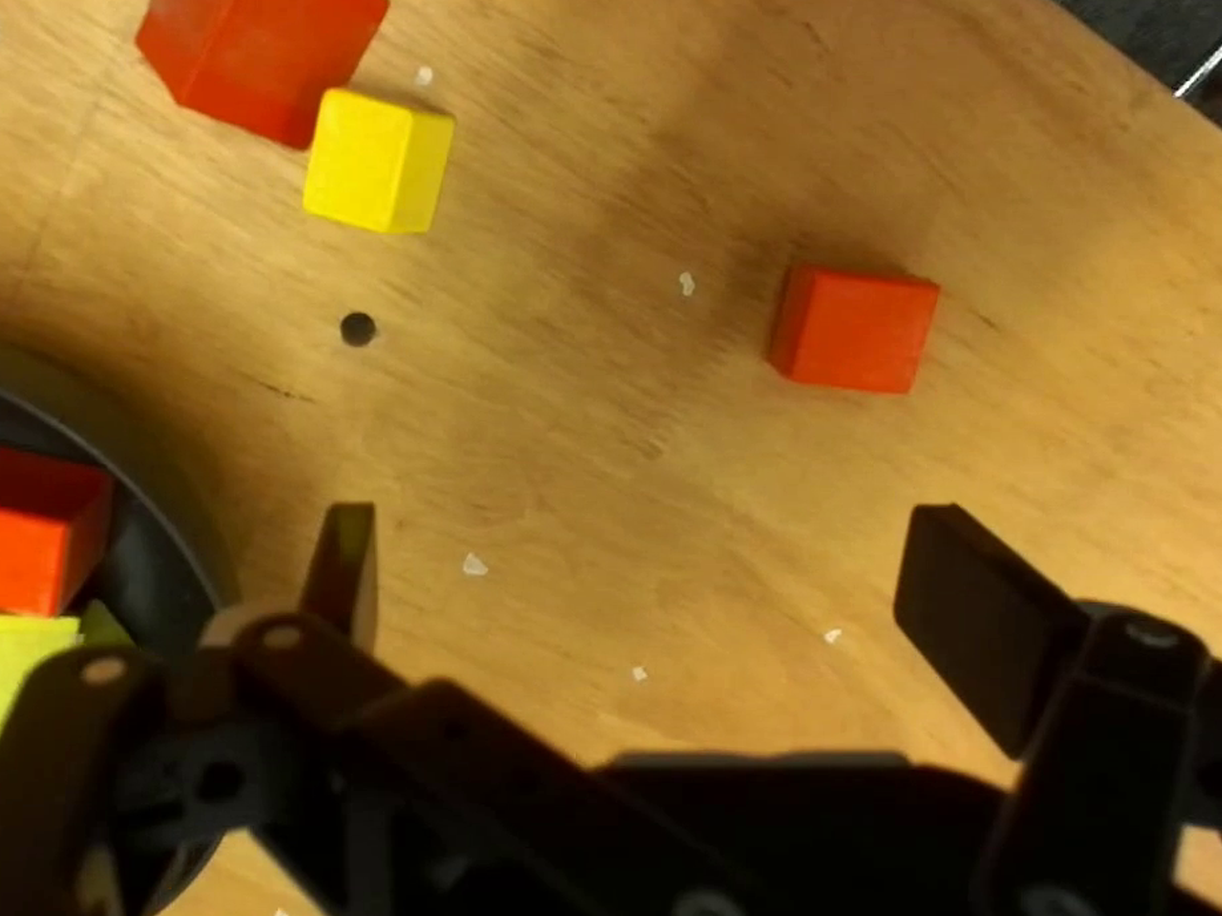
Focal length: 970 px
How far back from the lens is the yellow block near (383,142) (inches)? Round it.
9 inches.
